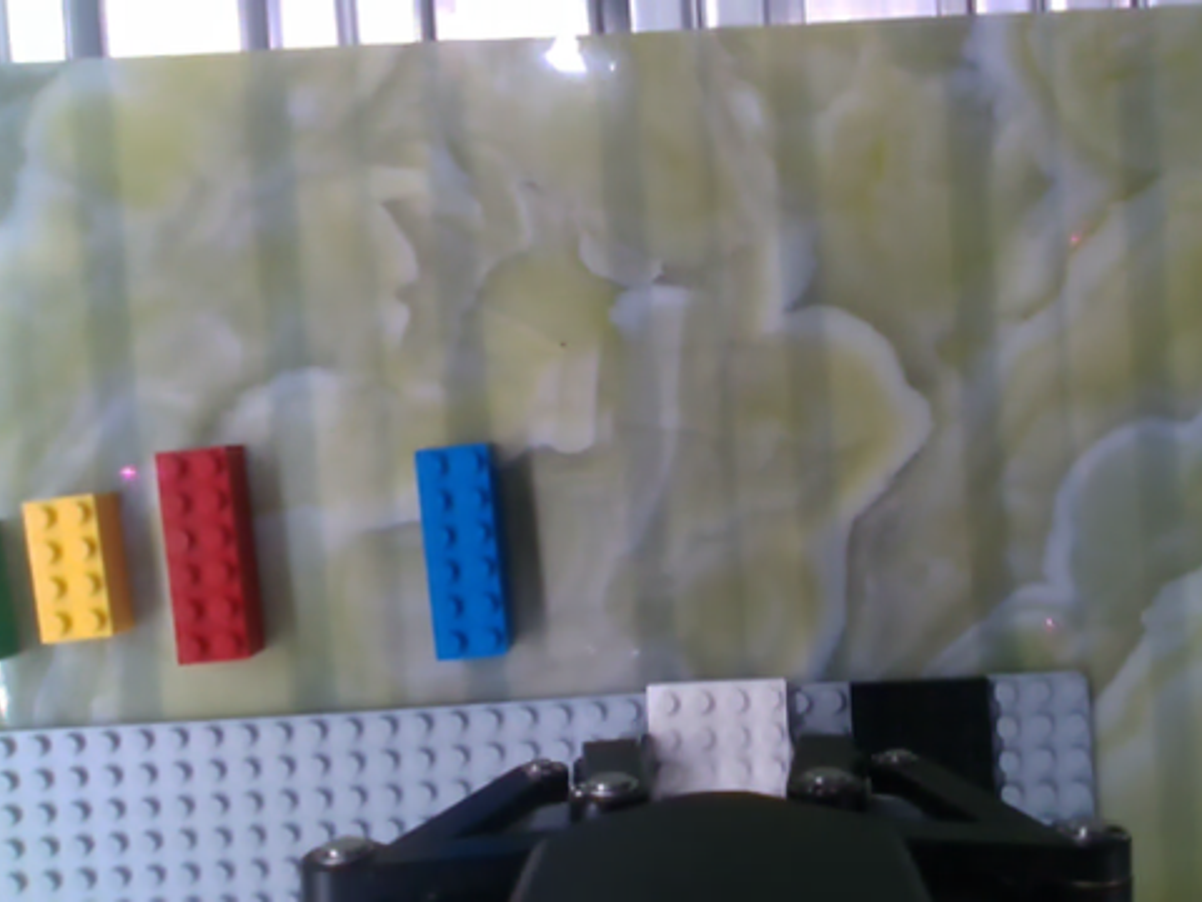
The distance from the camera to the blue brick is 0.25m.
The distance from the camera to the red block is 0.25m.
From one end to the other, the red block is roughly 0.05m.
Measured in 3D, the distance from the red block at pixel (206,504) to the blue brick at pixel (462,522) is 0.06m.
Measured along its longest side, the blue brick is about 0.05m.
